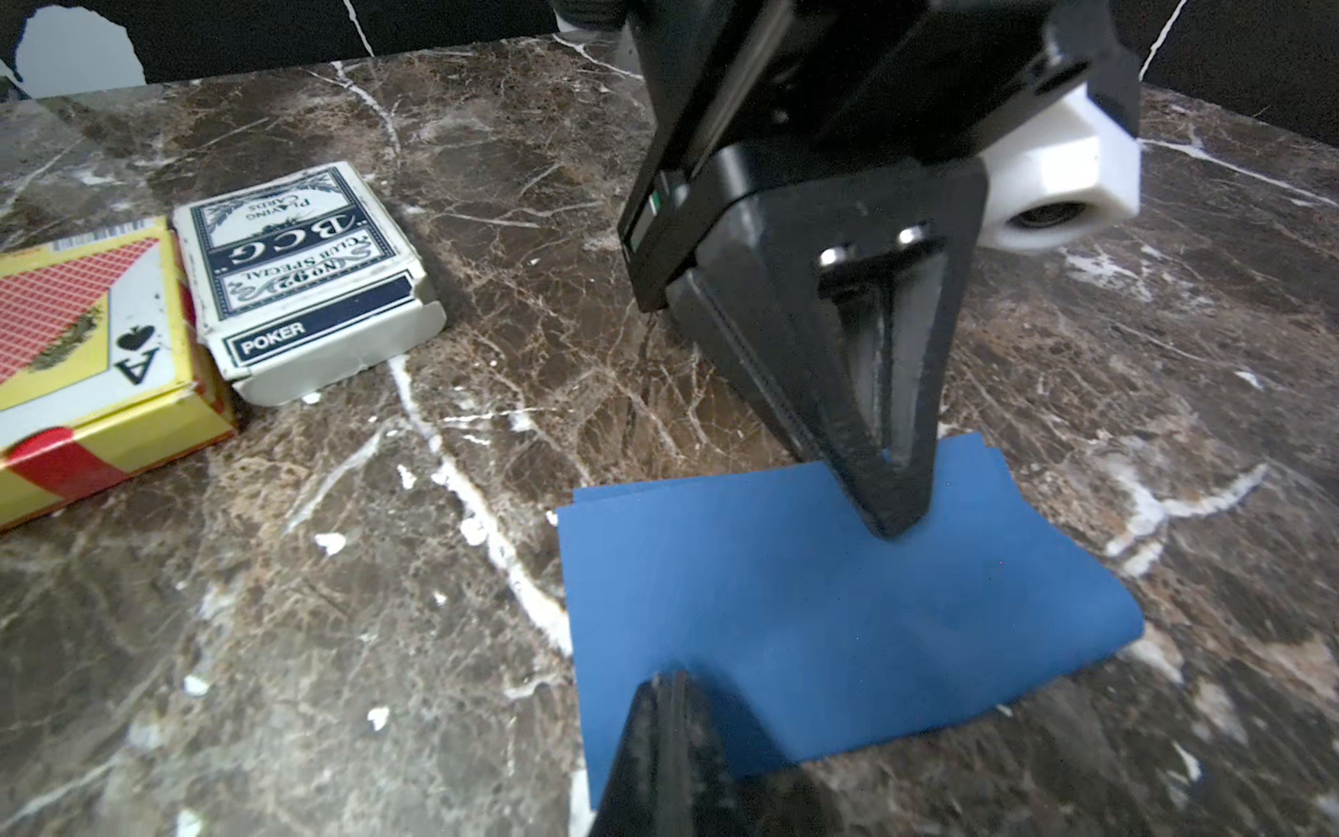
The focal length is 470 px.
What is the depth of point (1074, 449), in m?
0.144
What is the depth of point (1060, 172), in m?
0.121
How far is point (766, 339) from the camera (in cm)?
10.2
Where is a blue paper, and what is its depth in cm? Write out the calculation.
Position in the image: (848, 640)
Edge pixels: (574, 646), (1107, 571)
Size in the image = √((1107 − 574)² + (646 − 571)²) = 538 px
Physical size ≈ 12.7 cm
Distance = focal length × physical size / size in the image = 470 × 12.7 / 538 = 11.1 cm
